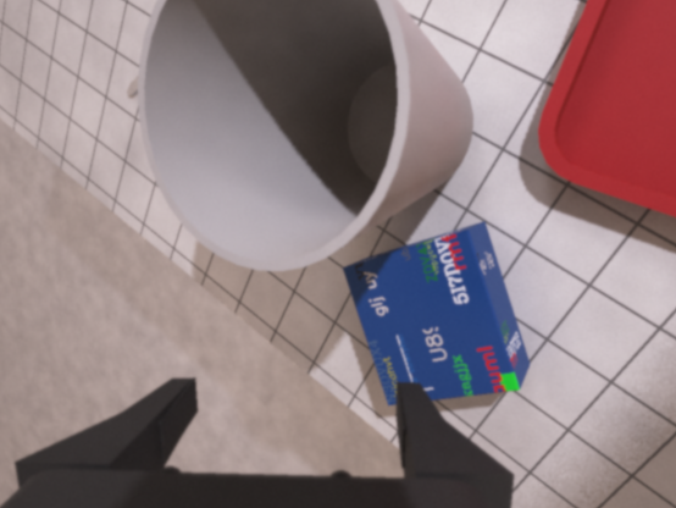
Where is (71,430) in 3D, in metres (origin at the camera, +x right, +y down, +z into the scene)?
(-0.984, 0.653, 1.800)

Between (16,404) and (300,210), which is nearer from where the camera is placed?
(300,210)

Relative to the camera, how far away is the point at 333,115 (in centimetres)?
22.9

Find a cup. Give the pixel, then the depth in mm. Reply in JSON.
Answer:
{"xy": [293, 111], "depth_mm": 207}

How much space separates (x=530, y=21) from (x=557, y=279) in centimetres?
10.7

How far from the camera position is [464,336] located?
200 mm

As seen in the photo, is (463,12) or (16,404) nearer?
(463,12)

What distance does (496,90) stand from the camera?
20.6cm

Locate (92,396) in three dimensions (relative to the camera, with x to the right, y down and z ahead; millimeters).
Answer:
(-852, 495, 1690)

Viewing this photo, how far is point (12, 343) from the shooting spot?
1.894 metres

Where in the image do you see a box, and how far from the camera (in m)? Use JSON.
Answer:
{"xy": [439, 316], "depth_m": 0.204}

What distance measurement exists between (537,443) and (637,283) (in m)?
0.088

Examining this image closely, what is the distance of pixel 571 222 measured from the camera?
200 millimetres

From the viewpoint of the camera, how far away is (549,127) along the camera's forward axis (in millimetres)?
183

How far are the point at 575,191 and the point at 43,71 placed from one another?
0.363 meters

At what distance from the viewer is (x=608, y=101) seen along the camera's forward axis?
0.602ft

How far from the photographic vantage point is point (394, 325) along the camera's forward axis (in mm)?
216

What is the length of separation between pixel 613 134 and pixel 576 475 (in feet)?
0.497
